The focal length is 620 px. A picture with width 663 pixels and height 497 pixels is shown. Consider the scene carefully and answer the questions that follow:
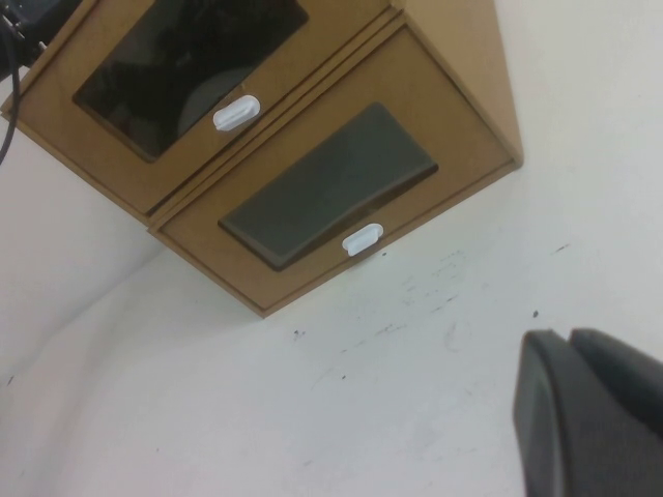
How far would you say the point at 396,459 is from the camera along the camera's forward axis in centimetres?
37.4

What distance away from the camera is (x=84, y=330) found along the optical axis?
1107mm

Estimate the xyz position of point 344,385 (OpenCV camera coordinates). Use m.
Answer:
(0.015, 0.095, 0.456)

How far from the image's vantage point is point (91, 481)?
2.246 ft

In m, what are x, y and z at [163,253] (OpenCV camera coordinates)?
(-0.265, -0.003, 1.036)

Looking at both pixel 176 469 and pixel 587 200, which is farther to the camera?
pixel 176 469

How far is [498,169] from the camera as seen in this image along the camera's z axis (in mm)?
470

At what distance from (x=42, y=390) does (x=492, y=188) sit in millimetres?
890

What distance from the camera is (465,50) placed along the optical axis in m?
0.475

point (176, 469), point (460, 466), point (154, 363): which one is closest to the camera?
point (460, 466)

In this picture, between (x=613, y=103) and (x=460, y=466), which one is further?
(x=613, y=103)

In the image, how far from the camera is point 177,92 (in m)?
0.444

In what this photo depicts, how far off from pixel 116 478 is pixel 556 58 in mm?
575

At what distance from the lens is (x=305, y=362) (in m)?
0.514

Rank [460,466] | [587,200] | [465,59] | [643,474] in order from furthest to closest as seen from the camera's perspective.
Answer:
[465,59]
[587,200]
[460,466]
[643,474]

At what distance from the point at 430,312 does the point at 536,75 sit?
0.239 m

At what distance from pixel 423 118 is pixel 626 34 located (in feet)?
0.561

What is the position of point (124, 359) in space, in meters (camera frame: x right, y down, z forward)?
(-0.271, 0.143, 0.858)

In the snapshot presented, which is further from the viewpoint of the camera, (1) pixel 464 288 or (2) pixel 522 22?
(2) pixel 522 22

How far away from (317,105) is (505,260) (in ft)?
0.550

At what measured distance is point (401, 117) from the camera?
448mm

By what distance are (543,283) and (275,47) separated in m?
0.228

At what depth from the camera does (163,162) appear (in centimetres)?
48.8
